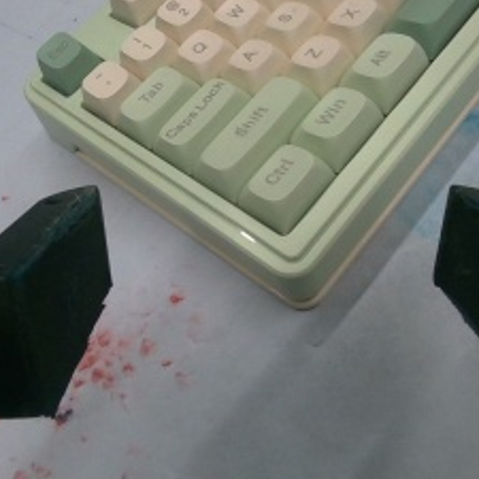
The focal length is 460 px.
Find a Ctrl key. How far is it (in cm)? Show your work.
Location: (284, 182)
Opposite edges: (259, 219), (311, 154)
Span in the image = √((311 - 259)² + (219 - 154)²) = 83 px
True span ≈ 2.2 cm
Distance from the camera = focal length · true span / span in the image = 460 · 2.2 / 83 = 12.2 cm
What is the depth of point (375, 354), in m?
0.123
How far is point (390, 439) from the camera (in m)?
0.113
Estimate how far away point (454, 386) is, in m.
0.114
